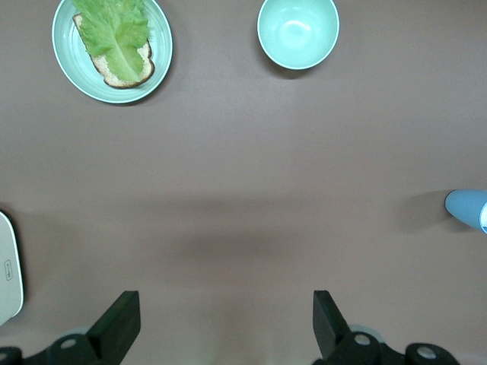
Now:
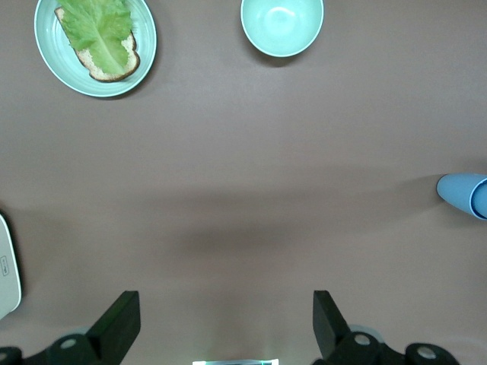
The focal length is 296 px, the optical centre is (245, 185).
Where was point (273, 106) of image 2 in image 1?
[285, 117]
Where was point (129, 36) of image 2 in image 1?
[145, 44]
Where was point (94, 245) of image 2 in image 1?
[100, 252]
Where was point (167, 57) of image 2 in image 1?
[181, 66]
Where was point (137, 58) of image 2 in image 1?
[152, 66]
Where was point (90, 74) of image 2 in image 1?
[105, 80]
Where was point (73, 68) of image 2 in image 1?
[88, 74]
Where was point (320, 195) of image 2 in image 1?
[329, 207]
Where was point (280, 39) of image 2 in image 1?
[294, 52]
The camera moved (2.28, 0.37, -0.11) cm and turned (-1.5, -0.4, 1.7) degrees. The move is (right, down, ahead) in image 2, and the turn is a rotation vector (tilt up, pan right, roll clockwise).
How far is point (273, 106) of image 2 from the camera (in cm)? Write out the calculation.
In image 1: (285, 117)
Lens distortion: small
Without the rotation = (285, 117) rotated by (1.5, 0.4, -1.7) degrees = (285, 108)
Shift in x = 285 − 273 = 12 px
Pixels from centre = 285 − 245 = 40 px
Depth = (focal length × move right − pixels from centre × move ahead) ÷ shift = (296 × 2.28 − 40 × (-0.11)) ÷ 12 = (674.88 − (-4.4)) ÷ 12 = 679.28 ÷ 12 = 56.6 cm
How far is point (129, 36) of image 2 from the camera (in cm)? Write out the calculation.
In image 1: (145, 44)
Lens distortion: small
Without the rotation = (145, 44) rotated by (1.5, 0.4, -1.7) degrees = (142, 38)
Shift in x = 142 − 129 = 13 px
Pixels from centre = 142 − 245 = -103 px
Depth = (focal length × move right − pixels from centre × move ahead) ÷ shift = (296 × 2.28 − (-103) × (-0.11)) ÷ 13 = (674.88 − 11.33) ÷ 13 = 663.55 ÷ 13 = 51.0 cm
